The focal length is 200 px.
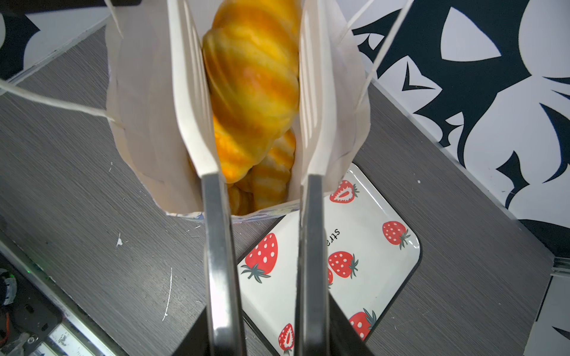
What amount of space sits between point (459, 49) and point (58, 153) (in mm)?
731

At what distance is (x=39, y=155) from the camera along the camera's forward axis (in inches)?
13.59

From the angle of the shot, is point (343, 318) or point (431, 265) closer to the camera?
point (343, 318)

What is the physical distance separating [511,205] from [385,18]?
19.88 inches

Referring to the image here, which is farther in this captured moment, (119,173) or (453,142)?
(453,142)

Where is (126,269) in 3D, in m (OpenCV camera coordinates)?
(-0.252, 0.143, 0.339)

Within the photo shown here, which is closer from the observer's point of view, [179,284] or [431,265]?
[179,284]

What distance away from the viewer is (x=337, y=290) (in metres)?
0.388

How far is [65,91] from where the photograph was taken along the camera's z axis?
14.59 inches

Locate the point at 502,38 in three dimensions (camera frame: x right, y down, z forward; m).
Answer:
(0.360, -0.207, 0.314)

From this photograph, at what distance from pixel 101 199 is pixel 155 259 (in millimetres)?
136

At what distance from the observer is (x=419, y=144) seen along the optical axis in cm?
48.8

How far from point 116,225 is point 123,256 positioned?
0.167 feet

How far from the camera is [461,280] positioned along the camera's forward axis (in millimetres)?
441

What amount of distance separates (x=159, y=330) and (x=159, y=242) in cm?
13.2

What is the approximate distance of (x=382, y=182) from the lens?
1.477ft

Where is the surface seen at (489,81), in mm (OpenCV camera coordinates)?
(386, -163, 356)

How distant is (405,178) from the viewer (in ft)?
1.519

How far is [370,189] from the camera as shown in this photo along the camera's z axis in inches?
17.22

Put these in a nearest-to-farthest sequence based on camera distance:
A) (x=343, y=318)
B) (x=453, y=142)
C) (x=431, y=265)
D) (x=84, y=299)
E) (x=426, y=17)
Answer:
(x=343, y=318) → (x=84, y=299) → (x=426, y=17) → (x=431, y=265) → (x=453, y=142)

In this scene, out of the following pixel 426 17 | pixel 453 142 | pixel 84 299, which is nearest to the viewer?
pixel 84 299

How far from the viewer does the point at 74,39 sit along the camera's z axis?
392 mm

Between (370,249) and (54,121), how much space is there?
64.4 centimetres
